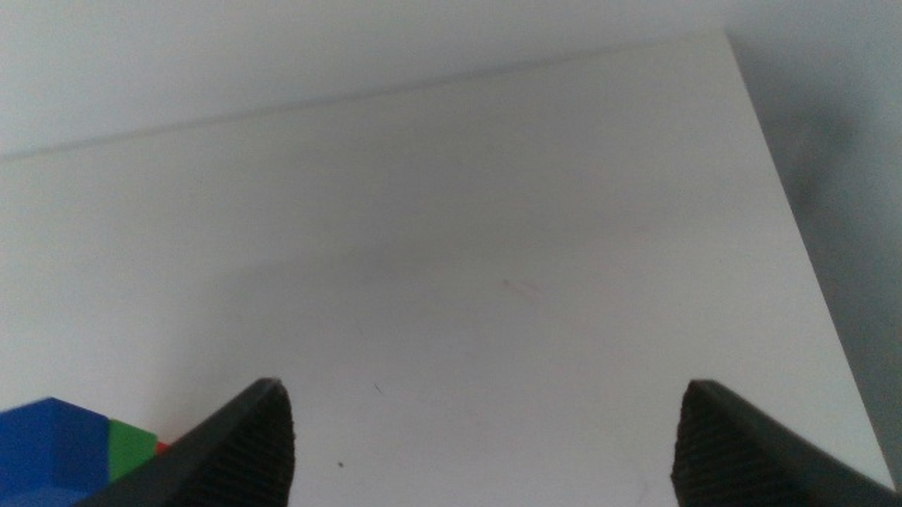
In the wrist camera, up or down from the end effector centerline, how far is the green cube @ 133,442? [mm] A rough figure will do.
191 mm down
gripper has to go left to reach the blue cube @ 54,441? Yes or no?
yes
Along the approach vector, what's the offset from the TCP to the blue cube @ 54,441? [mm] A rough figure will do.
202 mm
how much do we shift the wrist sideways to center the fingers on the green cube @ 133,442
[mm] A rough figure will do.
215 mm left
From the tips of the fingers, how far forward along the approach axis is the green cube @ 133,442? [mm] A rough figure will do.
248 mm
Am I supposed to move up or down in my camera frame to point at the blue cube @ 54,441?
down
